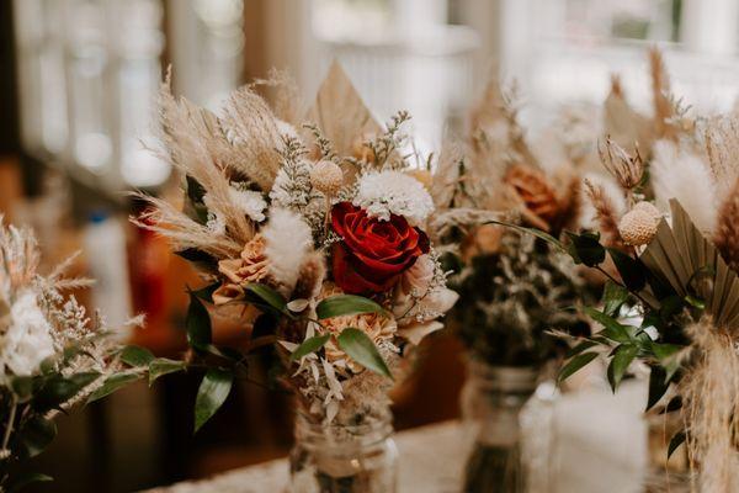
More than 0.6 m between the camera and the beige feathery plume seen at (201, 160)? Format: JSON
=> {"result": true}
